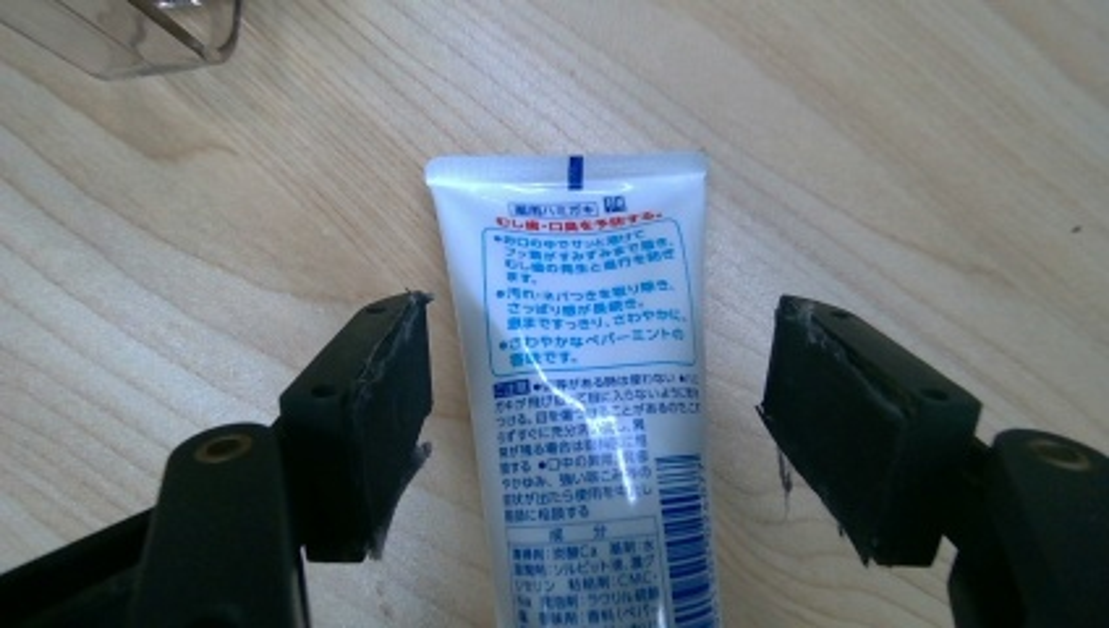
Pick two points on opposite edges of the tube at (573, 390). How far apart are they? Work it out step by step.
Real size ≈ 4.4 cm
Edges: (468, 394), (703, 387)
Size in pixels = √((703 − 468)² + (394 − 387)²) = 235 px
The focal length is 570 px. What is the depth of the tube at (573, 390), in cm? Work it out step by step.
Depth = focal length × real size ÷ size in pixels = 570 × 4.4 ÷ 235 = 10.7 cm
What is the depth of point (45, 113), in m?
0.129
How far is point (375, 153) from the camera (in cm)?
13.2
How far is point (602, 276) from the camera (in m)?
0.113
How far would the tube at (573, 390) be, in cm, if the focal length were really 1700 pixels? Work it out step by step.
Depth = focal length × real size ÷ size in pixels = 1700 × 4.4 ÷ 235 = 31.8 cm
